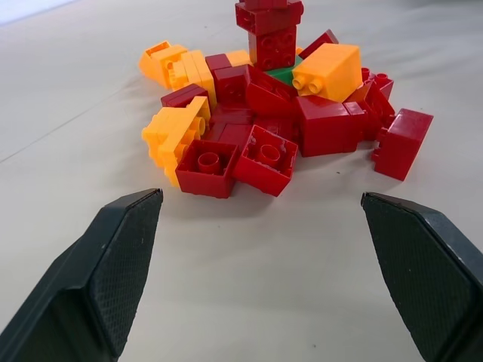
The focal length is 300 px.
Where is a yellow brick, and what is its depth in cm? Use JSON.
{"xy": [329, 75], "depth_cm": 17.8}
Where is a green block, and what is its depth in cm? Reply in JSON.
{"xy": [284, 75], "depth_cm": 21.2}
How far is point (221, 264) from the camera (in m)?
0.148
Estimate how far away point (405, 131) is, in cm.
16.4
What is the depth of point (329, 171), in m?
0.191
